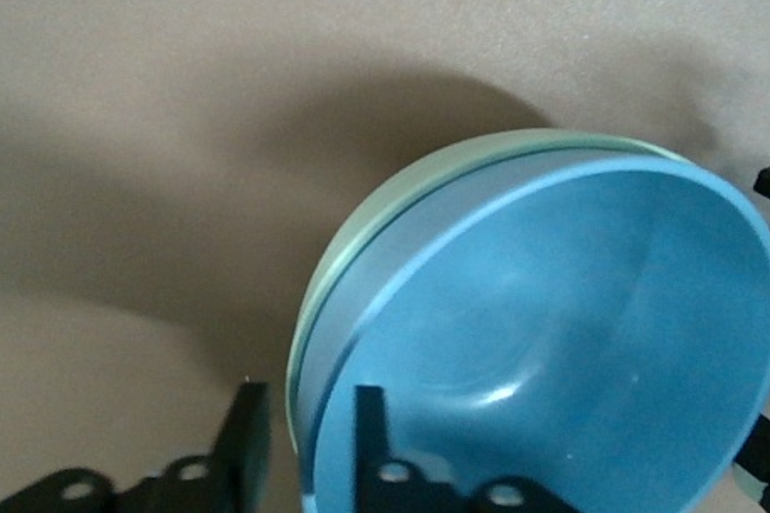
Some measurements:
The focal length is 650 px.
Q: What is the two-direction offset between the gripper axis and the green bowl @ [343, 243]? Don't use digits.
A: right: one centimetre, then up: five centimetres
